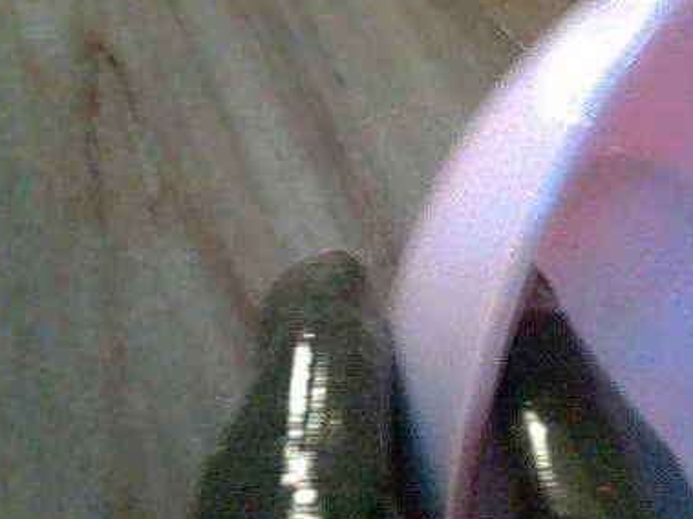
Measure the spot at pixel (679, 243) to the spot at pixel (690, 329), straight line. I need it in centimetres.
1.6cm
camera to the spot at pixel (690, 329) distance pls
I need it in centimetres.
12.6cm
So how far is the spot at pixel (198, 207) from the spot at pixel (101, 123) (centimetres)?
3.0cm
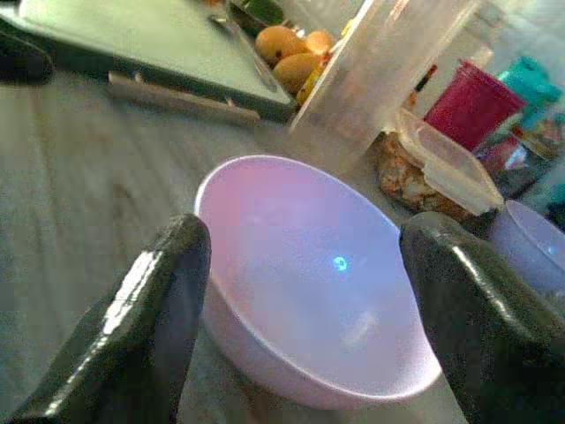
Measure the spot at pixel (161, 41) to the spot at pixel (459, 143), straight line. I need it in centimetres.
39.1cm
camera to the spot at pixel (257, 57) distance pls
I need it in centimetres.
46.5cm
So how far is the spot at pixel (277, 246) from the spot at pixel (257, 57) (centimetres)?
32.5cm
